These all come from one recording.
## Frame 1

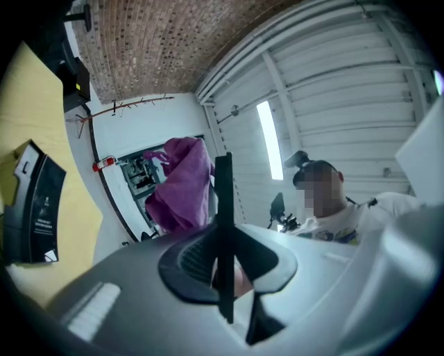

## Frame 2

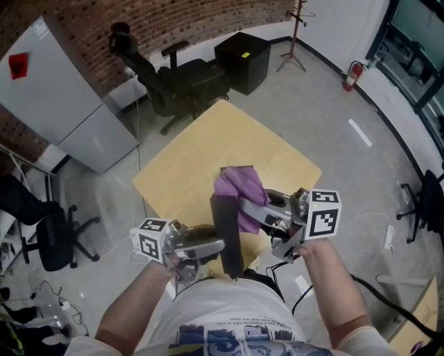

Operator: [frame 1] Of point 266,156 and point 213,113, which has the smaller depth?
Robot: Point 266,156
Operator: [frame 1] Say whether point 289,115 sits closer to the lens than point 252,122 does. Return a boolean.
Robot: True
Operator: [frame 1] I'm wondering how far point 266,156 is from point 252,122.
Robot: 0.72 m
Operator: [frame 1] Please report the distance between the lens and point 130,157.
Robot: 1.77 m
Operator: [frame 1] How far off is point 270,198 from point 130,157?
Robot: 3.14 m
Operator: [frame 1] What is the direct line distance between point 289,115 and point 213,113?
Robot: 1.95 m
